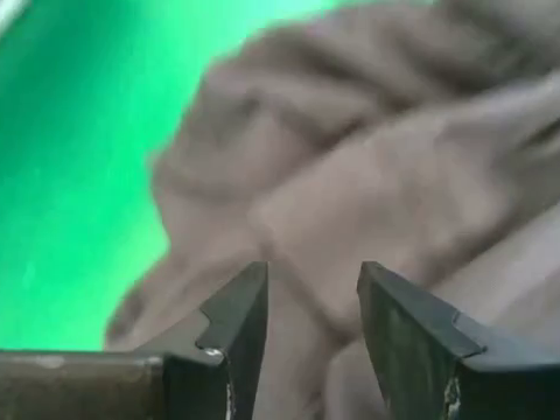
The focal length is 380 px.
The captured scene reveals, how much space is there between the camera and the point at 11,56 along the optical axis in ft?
0.947

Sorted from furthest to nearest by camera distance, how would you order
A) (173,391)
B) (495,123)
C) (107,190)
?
(107,190)
(495,123)
(173,391)

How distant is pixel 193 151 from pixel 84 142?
0.093 meters

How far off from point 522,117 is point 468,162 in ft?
0.108

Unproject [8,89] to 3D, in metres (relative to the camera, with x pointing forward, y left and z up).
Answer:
(0.278, 0.206, 0.092)

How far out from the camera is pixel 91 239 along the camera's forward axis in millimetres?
237

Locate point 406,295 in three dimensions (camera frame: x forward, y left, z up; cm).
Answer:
(8.2, -2.7, -1.9)

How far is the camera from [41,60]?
28.7 cm

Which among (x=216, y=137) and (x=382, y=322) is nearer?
(x=382, y=322)

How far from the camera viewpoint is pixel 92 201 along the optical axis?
9.69 inches

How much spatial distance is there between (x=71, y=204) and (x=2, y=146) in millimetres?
75

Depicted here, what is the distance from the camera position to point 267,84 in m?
0.221

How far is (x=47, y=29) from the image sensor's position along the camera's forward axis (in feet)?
0.972

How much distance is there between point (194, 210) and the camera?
0.221 m

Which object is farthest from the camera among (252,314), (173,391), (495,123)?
(495,123)

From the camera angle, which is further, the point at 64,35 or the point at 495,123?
the point at 64,35

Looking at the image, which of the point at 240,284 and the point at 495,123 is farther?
the point at 495,123

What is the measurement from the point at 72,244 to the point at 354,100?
19.5 cm

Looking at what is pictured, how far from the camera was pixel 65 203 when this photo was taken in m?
0.246

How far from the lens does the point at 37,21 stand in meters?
0.299

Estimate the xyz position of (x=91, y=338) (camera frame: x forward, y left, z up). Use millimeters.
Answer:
(216, 111, -76)

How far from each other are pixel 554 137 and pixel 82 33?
32.9 cm

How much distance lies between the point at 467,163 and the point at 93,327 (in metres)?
0.226
